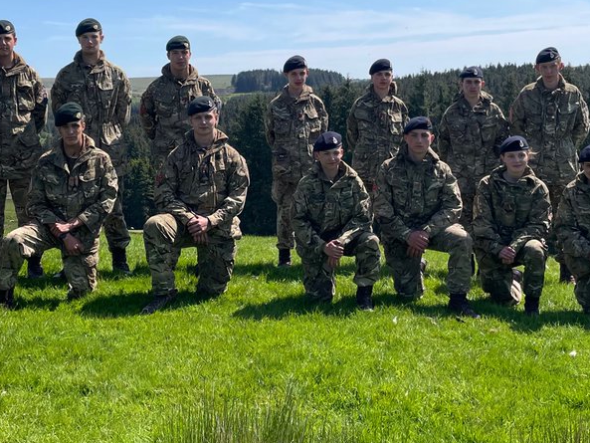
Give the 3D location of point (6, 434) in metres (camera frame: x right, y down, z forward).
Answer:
(-2.39, 1.75, 5.49)

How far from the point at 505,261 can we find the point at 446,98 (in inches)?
2419

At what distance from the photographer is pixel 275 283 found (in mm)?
10267

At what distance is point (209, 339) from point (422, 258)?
403 cm

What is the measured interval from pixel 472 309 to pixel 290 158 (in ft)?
13.3

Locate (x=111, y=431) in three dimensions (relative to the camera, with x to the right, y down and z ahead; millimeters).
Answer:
(-1533, 1728, 5603)

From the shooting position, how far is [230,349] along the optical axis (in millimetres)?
7436

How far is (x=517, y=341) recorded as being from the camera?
8170mm

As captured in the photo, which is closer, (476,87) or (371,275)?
(371,275)

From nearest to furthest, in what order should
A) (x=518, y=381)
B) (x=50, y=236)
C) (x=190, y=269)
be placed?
(x=518, y=381), (x=50, y=236), (x=190, y=269)

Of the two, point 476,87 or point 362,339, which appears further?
point 476,87

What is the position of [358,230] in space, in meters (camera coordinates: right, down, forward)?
(0.85, 0.10, 9.24)

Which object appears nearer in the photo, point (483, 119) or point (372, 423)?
point (372, 423)

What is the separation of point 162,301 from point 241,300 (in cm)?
110

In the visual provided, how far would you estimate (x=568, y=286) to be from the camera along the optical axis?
1092 cm

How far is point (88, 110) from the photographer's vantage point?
10.2 metres

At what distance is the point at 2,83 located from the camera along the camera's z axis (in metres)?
9.45

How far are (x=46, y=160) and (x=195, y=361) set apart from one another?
388cm

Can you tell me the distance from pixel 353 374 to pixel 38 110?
6.33 m

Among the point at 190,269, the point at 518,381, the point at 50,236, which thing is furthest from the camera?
the point at 190,269

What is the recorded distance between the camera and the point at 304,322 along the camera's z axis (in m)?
8.38

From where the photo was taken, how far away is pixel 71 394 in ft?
20.6

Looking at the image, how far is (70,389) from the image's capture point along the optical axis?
20.9 feet
